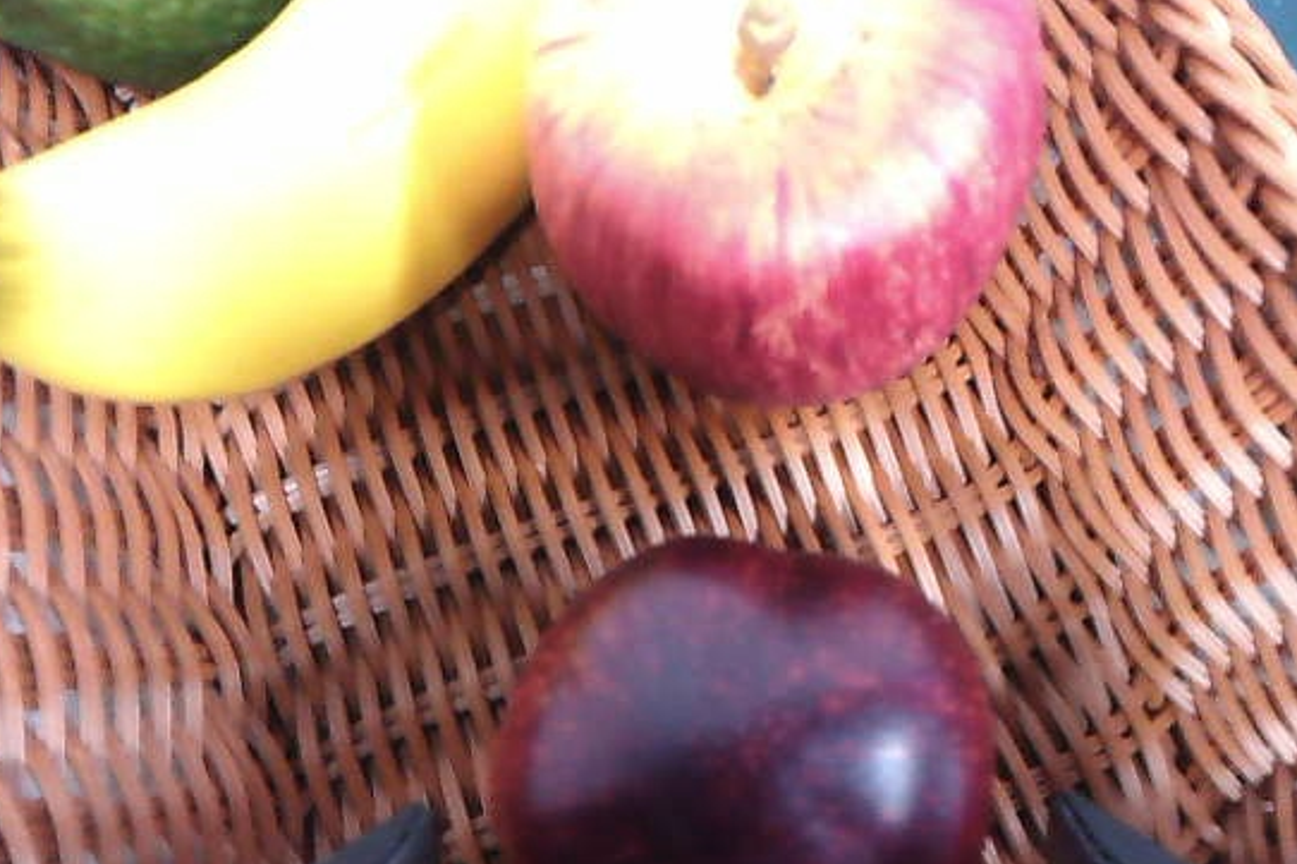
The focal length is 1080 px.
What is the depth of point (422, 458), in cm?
18.6
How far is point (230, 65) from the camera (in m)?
0.15
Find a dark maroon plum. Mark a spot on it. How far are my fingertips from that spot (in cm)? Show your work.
Where the fingertips would meet: at (756, 829), depth ~ 12.3 cm
Dark maroon plum: at (743, 764), depth ~ 10.8 cm
Forward = object depth - fingertip depth = 10.8 - 12.3 = -1.5 cm
Right of the fingertips ~ -0.1 cm
Down from the fingertips ~ -1.0 cm
Total distance = sqrt(forward**2 + right**2 + down**2) = sqrt((-1.5)**2 + (-0.1)**2 + (-1.0)**2) = 1.8 cm
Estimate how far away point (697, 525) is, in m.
0.18
